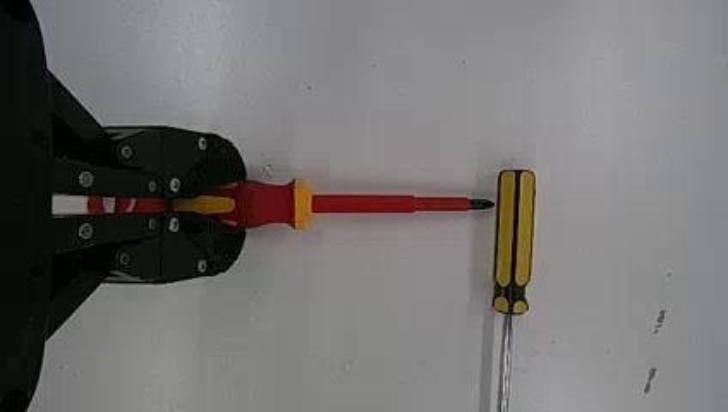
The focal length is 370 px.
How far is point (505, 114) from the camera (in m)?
0.206
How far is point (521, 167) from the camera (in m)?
0.207
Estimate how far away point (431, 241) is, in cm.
20.1
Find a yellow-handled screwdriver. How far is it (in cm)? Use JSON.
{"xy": [517, 181], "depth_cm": 19.3}
